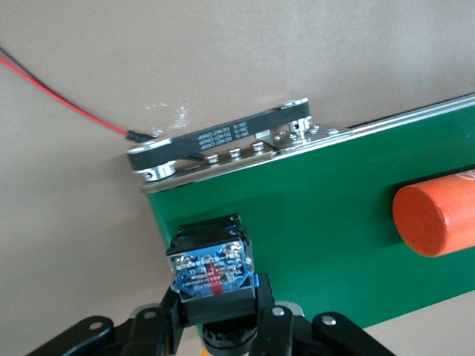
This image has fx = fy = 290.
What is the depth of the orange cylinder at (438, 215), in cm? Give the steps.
Real size ≈ 4.4 cm
Endpoints: (430, 180), (448, 252)
Size in pixels = √((448 - 430)² + (252 - 180)²) = 74 px
Depth = focal length · real size / size in pixels = 290 · 4.4 / 74 = 17.2 cm
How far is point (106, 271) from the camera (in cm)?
24.7
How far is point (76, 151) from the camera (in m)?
0.217
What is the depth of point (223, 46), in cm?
21.5
